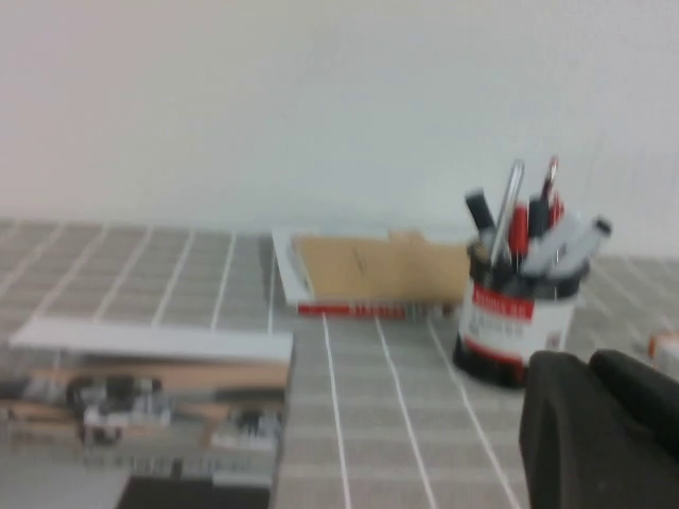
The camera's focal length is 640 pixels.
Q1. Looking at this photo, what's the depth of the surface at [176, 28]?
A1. About 0.684 m from the camera.

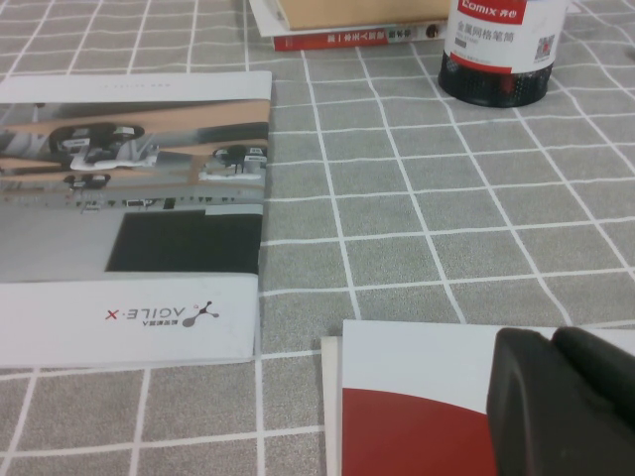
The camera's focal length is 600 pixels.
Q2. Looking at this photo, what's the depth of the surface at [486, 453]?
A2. About 0.231 m from the camera.

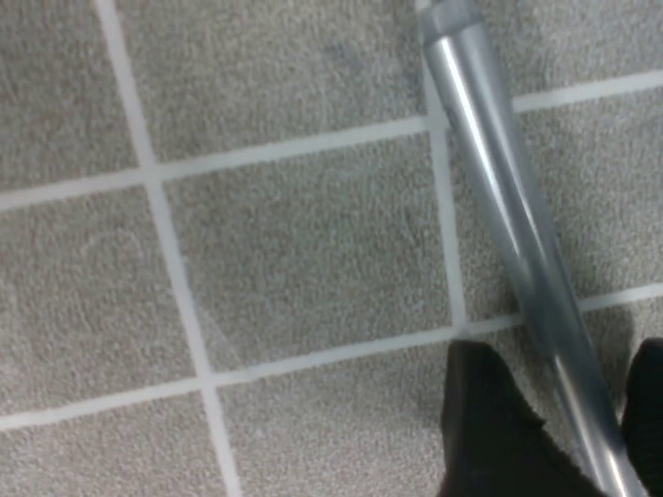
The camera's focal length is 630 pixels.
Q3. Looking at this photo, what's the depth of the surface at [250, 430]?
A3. About 0.118 m from the camera.

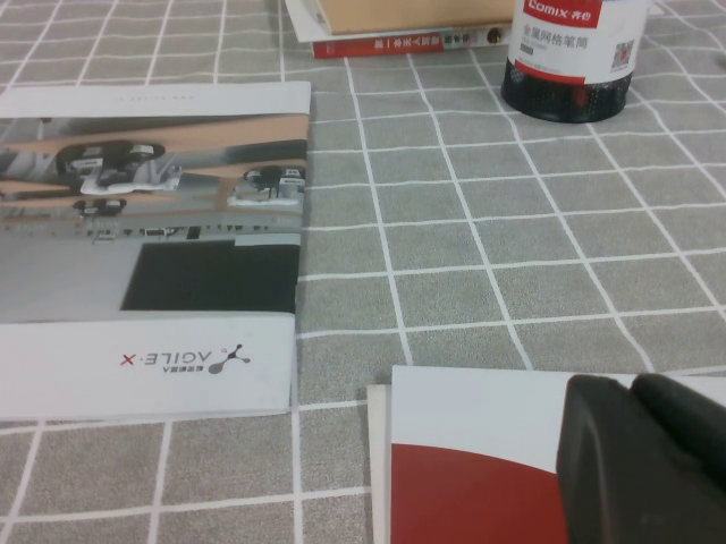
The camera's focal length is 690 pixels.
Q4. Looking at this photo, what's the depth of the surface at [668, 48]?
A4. About 0.525 m from the camera.

